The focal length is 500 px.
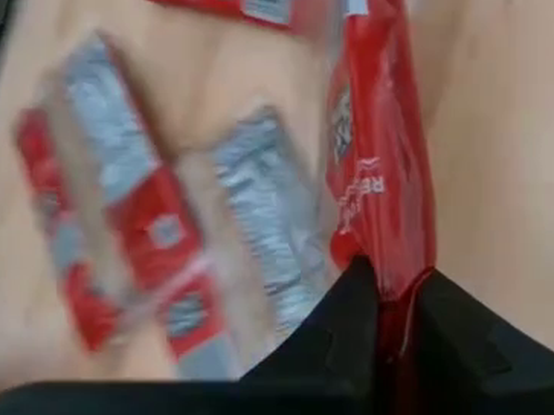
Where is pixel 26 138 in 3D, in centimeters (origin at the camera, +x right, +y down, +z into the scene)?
(-15.2, -4.3, 32.6)

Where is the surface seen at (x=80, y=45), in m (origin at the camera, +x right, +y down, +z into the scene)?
(-0.127, -0.106, 0.338)

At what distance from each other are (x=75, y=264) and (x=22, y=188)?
99 millimetres

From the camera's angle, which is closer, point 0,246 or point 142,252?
point 142,252

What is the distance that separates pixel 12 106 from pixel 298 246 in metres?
0.261

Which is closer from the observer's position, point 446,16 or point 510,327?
point 510,327

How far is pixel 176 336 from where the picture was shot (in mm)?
249

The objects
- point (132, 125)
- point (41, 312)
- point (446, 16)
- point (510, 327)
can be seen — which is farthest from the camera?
point (41, 312)

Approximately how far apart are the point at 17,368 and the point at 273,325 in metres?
0.198

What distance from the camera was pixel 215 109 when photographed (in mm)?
267

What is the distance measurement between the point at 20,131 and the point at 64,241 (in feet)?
0.291

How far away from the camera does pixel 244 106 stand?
0.256 meters

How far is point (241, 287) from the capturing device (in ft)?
0.754

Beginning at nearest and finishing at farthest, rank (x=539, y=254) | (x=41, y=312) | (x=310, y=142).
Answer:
(x=539, y=254), (x=310, y=142), (x=41, y=312)

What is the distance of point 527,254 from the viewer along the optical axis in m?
0.175

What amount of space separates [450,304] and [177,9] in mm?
265

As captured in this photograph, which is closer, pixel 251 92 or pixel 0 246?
pixel 251 92

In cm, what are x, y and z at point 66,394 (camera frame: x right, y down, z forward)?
(-1.4, 1.3, 3.7)

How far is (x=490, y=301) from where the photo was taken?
0.592 feet

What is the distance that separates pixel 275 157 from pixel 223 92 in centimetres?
5.8

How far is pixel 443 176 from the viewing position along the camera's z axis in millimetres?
196

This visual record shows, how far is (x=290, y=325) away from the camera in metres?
0.213

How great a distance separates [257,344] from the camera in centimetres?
22.3
